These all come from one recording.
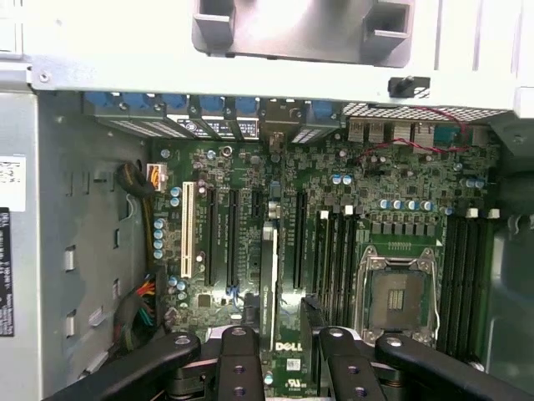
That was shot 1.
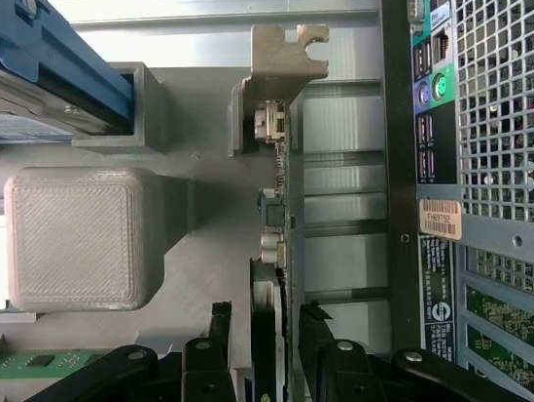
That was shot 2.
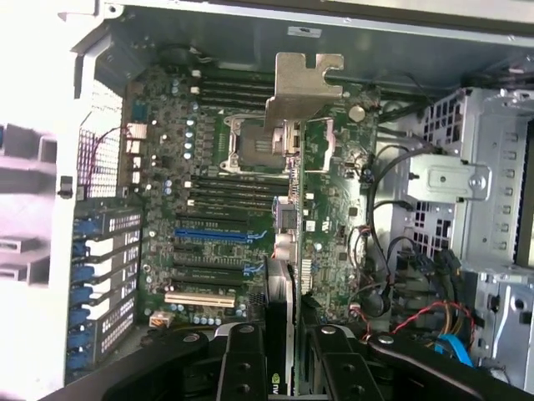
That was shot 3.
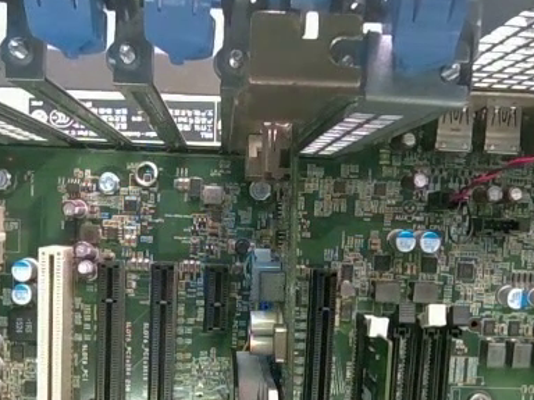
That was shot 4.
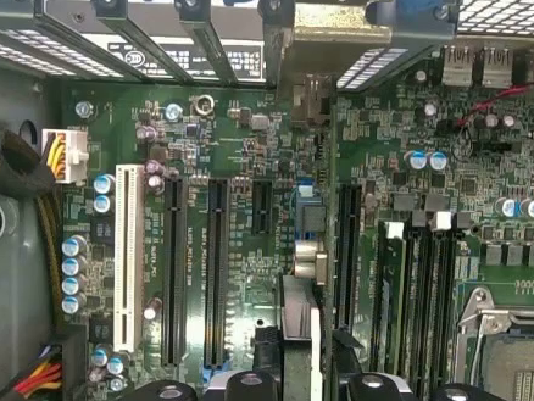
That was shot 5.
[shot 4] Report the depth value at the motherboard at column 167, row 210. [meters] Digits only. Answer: 0.211
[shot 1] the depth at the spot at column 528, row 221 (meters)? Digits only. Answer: 0.275
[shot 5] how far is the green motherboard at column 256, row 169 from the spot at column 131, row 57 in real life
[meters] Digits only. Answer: 0.081
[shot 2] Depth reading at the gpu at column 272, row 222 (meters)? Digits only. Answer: 0.140
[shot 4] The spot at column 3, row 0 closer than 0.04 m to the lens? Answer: No.
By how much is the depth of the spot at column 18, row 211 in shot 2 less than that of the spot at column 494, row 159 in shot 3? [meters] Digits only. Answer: 0.268
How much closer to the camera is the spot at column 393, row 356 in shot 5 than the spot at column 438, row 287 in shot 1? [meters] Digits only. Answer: 0.080
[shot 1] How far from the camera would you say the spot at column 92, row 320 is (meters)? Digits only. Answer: 0.213
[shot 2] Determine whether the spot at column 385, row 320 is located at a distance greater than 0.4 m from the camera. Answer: No.
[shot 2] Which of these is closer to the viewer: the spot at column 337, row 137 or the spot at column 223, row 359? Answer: spot at column 223, row 359
